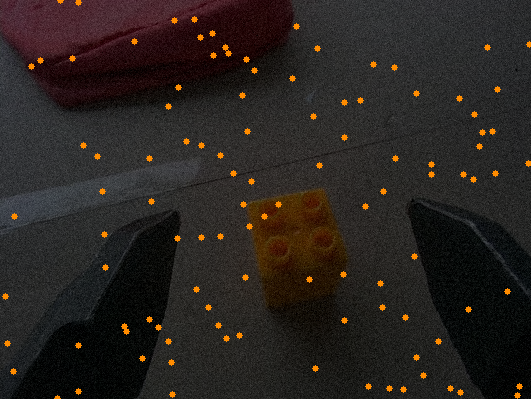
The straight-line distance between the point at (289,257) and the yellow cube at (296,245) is 0.7 cm.
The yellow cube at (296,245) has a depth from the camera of 12.0 cm.
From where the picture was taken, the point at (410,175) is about 18.7 cm away.
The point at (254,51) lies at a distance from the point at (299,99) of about 5.5 cm.
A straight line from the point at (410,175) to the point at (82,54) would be 22.5 cm long.
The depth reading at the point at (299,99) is 22.8 cm.
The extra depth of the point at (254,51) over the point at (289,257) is 13.2 cm.
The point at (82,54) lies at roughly 21.7 cm from the camera.
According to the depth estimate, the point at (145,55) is 22.0 cm from the camera.
